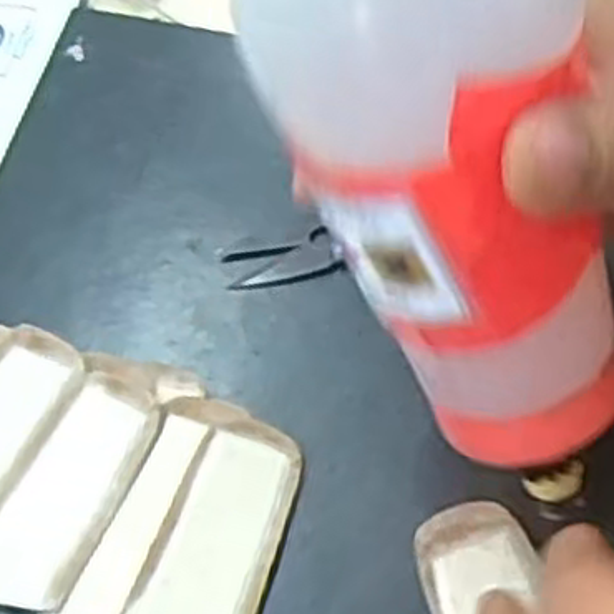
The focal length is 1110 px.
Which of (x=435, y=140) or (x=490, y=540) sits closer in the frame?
(x=435, y=140)

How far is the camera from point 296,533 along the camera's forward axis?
313mm

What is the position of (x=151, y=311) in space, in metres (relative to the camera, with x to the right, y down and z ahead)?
(-0.047, 0.001, 0.345)

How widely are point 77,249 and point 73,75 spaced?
0.230ft

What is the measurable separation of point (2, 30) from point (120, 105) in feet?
0.257

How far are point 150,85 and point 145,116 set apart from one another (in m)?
0.013

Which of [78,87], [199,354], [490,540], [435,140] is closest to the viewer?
[435,140]

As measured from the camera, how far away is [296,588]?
1.007ft

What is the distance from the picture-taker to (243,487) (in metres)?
0.313

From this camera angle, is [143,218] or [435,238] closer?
[435,238]

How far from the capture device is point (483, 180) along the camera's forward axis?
0.198 meters

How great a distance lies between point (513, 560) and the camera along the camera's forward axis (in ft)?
0.950

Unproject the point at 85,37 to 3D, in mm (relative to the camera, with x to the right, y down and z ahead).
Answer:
(-78, -96, 395)

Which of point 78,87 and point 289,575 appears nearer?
point 289,575

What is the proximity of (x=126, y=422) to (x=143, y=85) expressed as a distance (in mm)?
125

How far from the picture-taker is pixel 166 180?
36.7 cm

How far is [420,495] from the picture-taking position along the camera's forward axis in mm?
313

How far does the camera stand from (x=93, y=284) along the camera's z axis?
0.352 meters

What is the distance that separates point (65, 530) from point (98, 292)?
77 millimetres

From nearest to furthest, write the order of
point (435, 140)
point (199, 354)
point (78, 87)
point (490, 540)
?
point (435, 140)
point (490, 540)
point (199, 354)
point (78, 87)

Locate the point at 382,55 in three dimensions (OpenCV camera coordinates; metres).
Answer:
(0.013, -0.044, 0.192)

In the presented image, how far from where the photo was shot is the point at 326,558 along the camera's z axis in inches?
12.18
